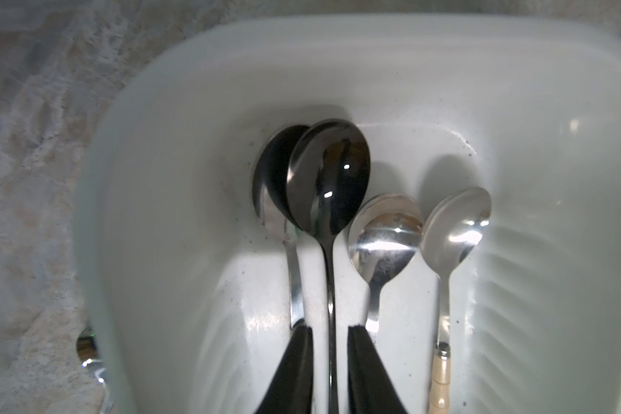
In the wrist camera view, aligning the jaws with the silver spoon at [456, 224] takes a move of six centimetres right and three centimetres up.
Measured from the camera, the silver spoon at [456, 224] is eleven centimetres away.
